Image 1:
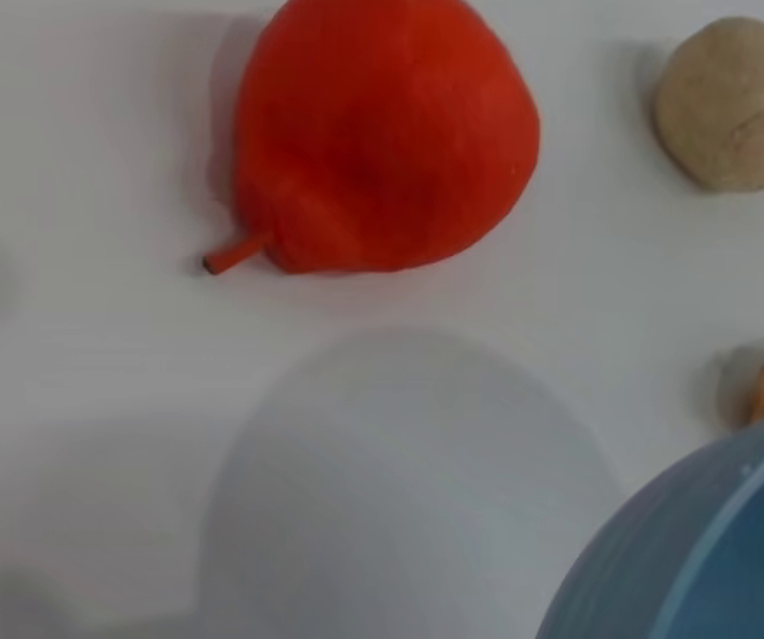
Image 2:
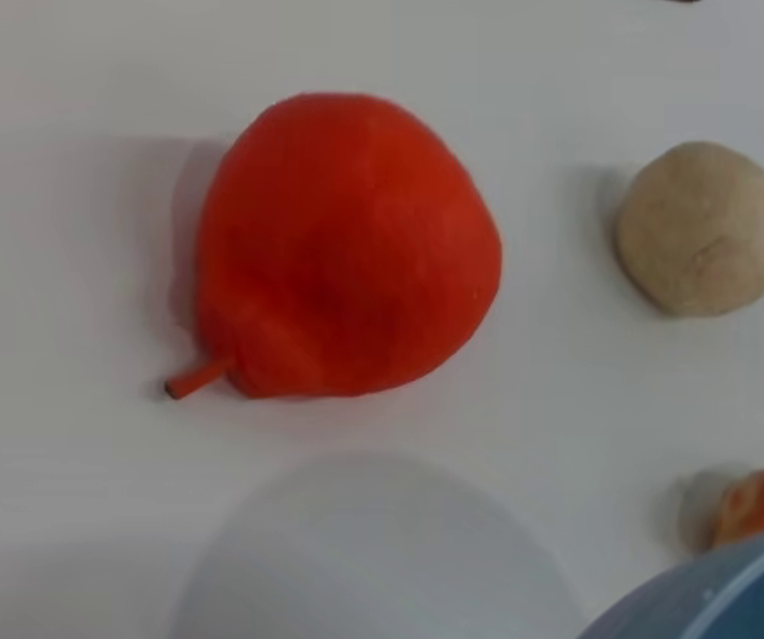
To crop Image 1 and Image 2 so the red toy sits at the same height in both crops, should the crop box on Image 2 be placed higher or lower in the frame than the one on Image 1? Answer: lower
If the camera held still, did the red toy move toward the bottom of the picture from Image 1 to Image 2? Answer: yes
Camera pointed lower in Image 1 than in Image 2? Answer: yes
